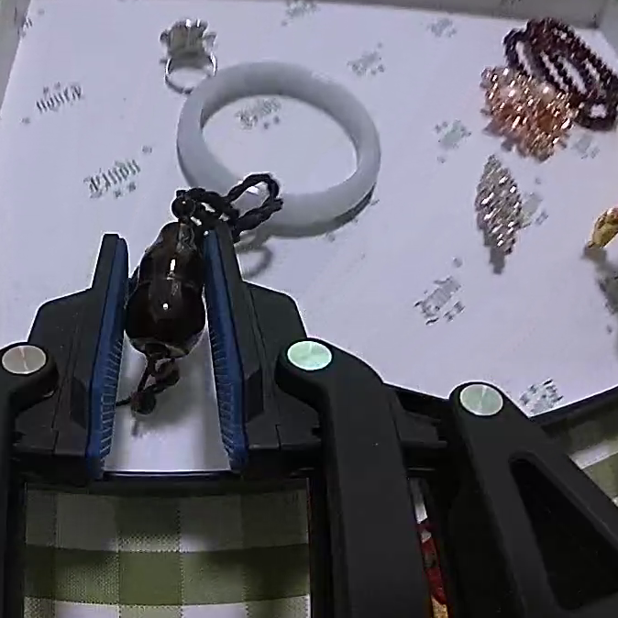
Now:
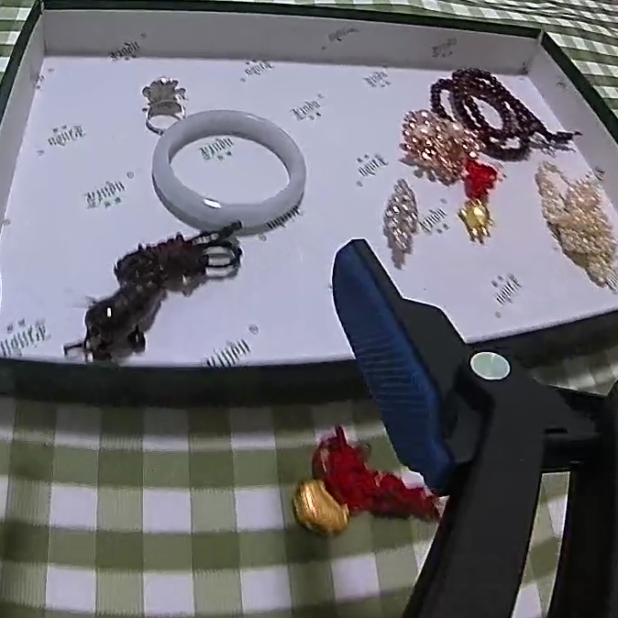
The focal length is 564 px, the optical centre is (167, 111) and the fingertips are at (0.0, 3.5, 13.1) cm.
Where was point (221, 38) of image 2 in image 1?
out of view
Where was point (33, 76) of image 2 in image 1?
[17, 20]
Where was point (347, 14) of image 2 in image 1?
out of view
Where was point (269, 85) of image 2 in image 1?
[315, 32]
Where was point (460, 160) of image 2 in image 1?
[552, 130]
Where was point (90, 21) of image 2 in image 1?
out of view
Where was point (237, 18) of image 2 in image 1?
out of view
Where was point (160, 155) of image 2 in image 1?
[189, 122]
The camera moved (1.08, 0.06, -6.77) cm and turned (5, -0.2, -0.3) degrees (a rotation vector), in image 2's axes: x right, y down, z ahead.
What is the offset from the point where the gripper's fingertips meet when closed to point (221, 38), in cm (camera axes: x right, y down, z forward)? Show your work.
Match in image 1: out of view, so can't triangulate
Depth by eye ≈ 32.3 cm
Right of the camera = (x - centre x) × depth / focal length = (221 - 167) × 32.3 / 564 = 3.1 cm
Down from the camera = (y - centre y) × depth / focal length = (38 - 111) × 32.3 / 564 = -4.2 cm
Offset = (right, down, depth) - fingertips = (3.1, -4.2, 32.3) - (0.0, 3.5, 13.1) = (3.1, -7.7, 19.2) cm
Would closing now pinch that exact spot? no
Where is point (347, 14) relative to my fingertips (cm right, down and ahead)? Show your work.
Match in image 1: out of view, so can't triangulate
Depth by eye ≈ 31.8 cm
Right of the camera ≈ 10.7 cm
Down from the camera ≈ -5.7 cm
Offset = (right, down, depth) - fingertips = (10.7, -5.7, 31.8) - (0.0, 3.5, 13.1) = (10.7, -9.2, 18.7) cm
Would closing now pinch that exact spot? no
